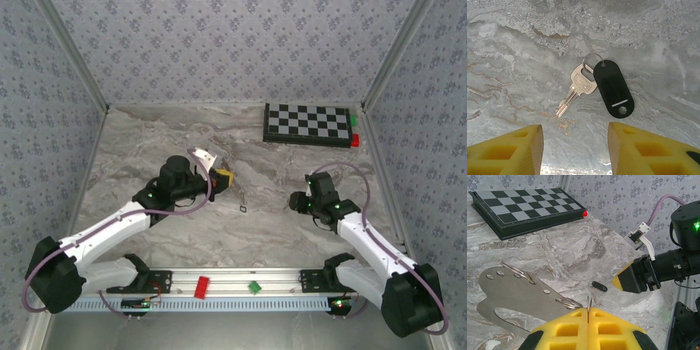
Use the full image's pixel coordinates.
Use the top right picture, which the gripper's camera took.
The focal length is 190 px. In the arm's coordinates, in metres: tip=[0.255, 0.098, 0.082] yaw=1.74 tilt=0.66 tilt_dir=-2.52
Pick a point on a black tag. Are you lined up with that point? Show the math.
Black tag: at (613, 86)
Going straight down, the gripper lands at: (601, 114)
Offset right in the picture: about 0.011 m
Offset up in the picture: about 0.023 m
Picture right, in the arm's axes = (cos(yaw), sin(yaw)) = (cos(1.74), sin(1.74)) = (-0.168, 0.986)
Picture up, in the arm's axes = (-sin(yaw), cos(yaw)) = (-0.986, -0.168)
Move = offset right * picture right + offset up * picture up = 0.011 * (-0.168, 0.986) + 0.023 * (-0.986, -0.168) = (-0.025, 0.007) m
Goal = tip + move = (0.255, 0.098) + (-0.025, 0.007) = (0.230, 0.105) m
Distance to move = sqrt((-0.025)^2 + 0.007^2) = 0.026 m
Lined up (within 0.02 m)? 0.026 >= 0.02, so no
